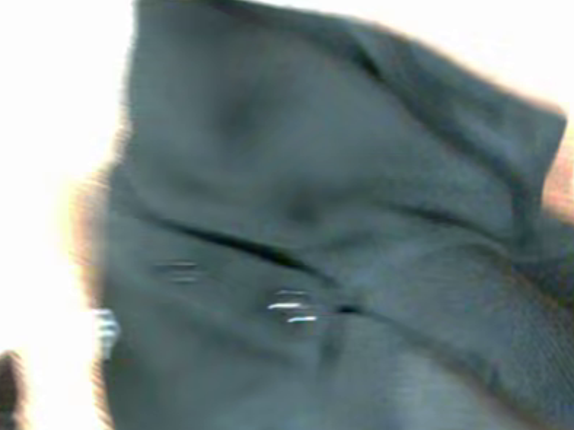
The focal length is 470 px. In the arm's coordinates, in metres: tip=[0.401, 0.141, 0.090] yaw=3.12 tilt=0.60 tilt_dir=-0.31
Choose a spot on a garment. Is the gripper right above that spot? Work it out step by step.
Garment: at (375, 318)
Going straight down, the gripper lands at: (371, 241)
Error right in the image ≈ 0.006 m
Error up in the image ≈ -0.028 m
Image right, in the arm's axes = (cos(yaw), sin(yaw)) = (cos(3.12), sin(3.12)) = (-1.000, 0.022)
Image up, in the arm's axes = (-sin(yaw), cos(yaw)) = (-0.022, -1.000)
Move = error right × image right + error up × image up = 0.006 × (-1.000, 0.022) + (-0.028) × (-0.022, -1.000) = (-0.005, 0.028) m
New position = tip + move = (0.401, 0.141) + (-0.005, 0.028) = (0.396, 0.169) m
Distance to move = √((-0.005)² + 0.028²) = 0.028 m
Lined up (within 0.02 m)? 0.028 ≥ 0.02, so no
